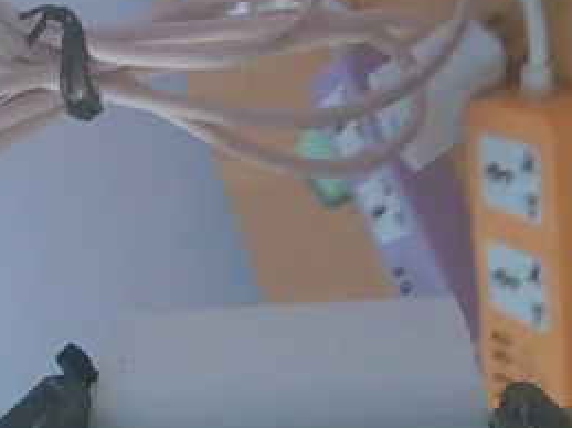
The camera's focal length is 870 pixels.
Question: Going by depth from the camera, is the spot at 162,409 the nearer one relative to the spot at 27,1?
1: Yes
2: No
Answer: 1

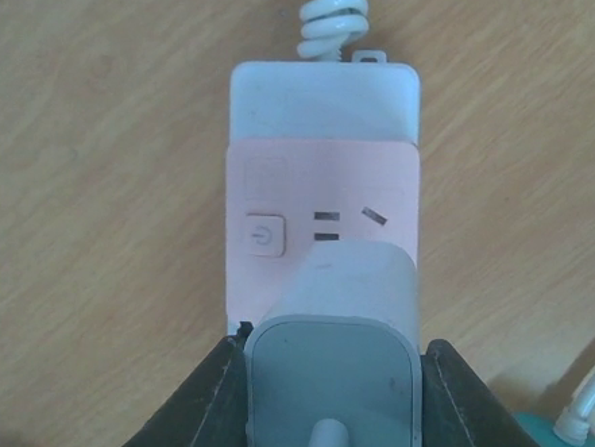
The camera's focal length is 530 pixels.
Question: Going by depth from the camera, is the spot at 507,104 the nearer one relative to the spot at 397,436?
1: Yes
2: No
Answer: 2

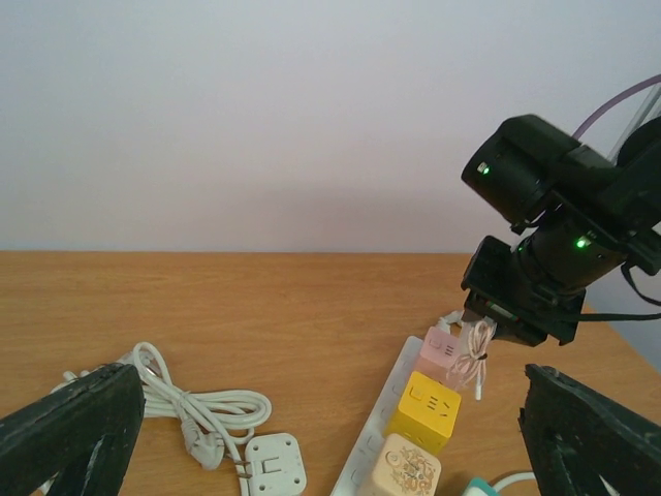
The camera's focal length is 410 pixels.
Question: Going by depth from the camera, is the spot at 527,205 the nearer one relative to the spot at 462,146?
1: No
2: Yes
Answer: 2

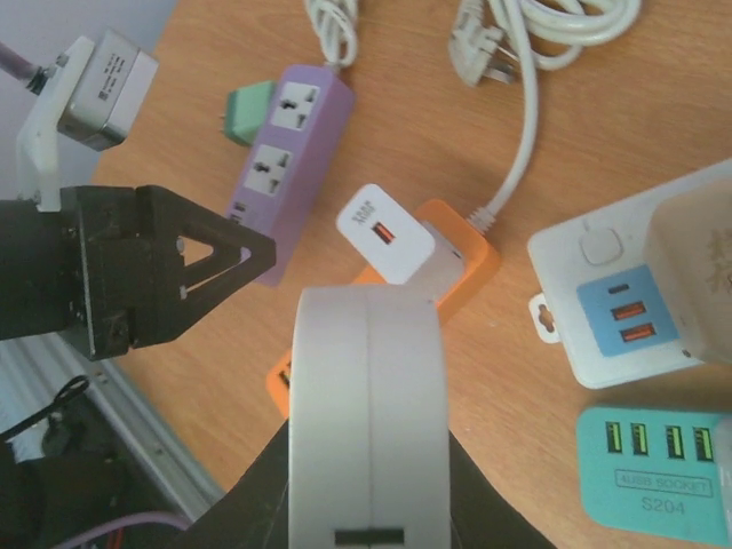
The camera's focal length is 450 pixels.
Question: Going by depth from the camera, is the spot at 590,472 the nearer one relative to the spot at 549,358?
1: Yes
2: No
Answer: 1

